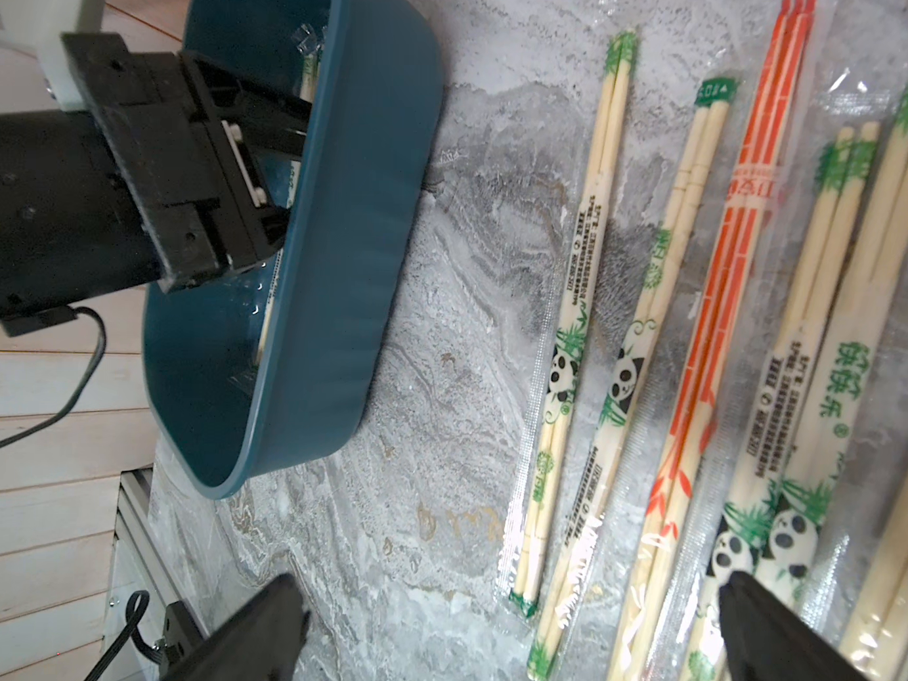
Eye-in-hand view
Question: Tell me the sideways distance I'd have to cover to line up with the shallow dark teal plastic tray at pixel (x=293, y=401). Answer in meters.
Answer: left 0.10 m

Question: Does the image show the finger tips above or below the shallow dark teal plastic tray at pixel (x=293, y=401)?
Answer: below

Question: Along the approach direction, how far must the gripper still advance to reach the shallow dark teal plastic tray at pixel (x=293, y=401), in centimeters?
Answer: 10 cm

